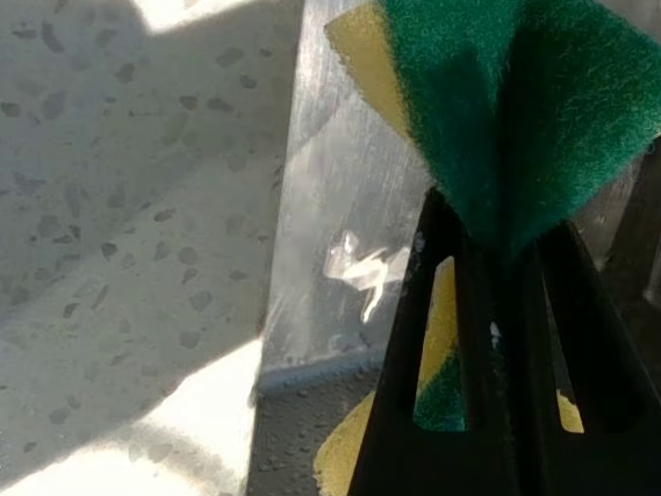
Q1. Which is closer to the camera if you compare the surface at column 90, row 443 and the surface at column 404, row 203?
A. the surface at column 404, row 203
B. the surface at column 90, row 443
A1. B.

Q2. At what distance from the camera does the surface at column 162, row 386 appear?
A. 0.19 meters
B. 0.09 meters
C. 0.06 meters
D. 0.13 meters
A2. D.

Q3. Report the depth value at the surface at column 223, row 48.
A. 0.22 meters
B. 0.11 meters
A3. B.

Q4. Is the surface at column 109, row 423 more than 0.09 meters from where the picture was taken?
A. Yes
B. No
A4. A.

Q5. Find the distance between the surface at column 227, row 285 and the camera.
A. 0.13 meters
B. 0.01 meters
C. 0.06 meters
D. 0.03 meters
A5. A.

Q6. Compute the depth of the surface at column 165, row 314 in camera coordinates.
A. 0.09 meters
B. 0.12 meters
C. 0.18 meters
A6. B.

